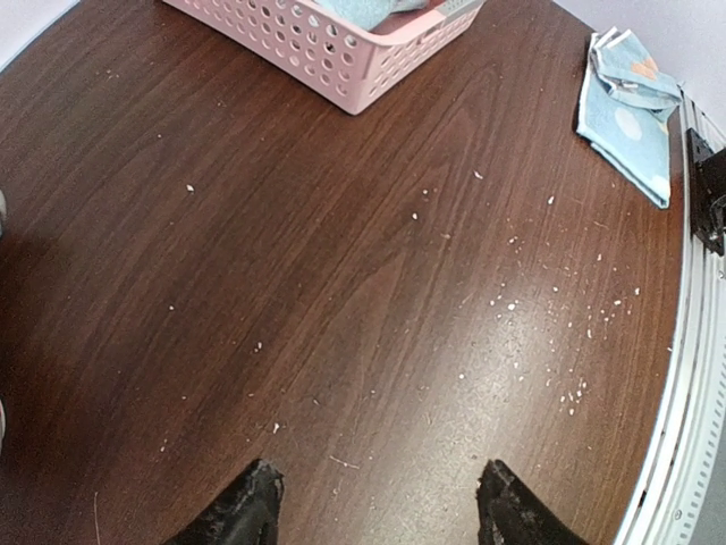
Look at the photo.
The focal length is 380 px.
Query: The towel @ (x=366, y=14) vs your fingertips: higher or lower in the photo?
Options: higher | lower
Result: higher
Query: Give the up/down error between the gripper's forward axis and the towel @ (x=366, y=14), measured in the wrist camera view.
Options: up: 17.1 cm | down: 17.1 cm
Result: up: 17.1 cm
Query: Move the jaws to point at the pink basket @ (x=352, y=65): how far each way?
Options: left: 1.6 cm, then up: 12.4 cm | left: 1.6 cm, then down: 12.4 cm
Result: left: 1.6 cm, then up: 12.4 cm
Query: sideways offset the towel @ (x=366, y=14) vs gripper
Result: Left: 0.8 cm
